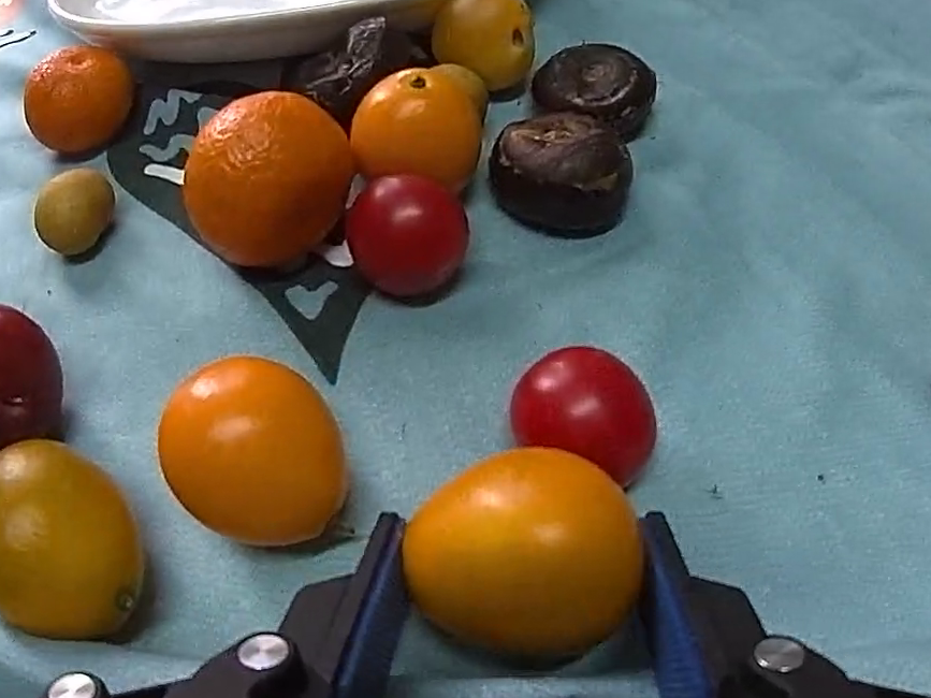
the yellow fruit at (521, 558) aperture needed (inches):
1.6
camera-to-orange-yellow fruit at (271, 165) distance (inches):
5.7
